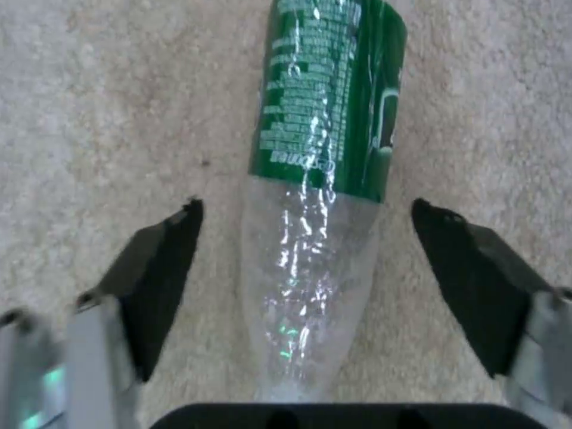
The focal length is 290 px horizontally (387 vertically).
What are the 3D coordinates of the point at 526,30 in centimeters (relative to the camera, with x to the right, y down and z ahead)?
(13.1, -7.6, 15.9)

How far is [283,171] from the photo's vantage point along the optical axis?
0.11 metres

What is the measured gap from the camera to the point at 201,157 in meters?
0.17

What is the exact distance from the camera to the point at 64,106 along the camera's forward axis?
0.581 ft

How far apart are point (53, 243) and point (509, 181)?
26.6 centimetres

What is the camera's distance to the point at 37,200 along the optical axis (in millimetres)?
177

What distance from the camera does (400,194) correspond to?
0.532 feet

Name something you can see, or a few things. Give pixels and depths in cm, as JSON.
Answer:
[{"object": "bottle", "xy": [322, 172], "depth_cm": 10.8}]

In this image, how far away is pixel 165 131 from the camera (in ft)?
0.56

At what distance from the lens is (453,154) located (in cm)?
16.0

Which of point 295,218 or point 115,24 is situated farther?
point 115,24

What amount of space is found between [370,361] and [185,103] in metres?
0.15

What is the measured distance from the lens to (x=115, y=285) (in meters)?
0.08

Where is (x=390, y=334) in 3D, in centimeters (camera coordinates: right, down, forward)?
(5.8, 5.0, 16.1)

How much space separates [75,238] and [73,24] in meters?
0.10

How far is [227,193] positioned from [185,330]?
65mm

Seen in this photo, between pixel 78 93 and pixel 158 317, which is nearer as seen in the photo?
pixel 158 317

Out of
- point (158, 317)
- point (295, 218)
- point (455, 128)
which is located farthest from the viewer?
point (455, 128)
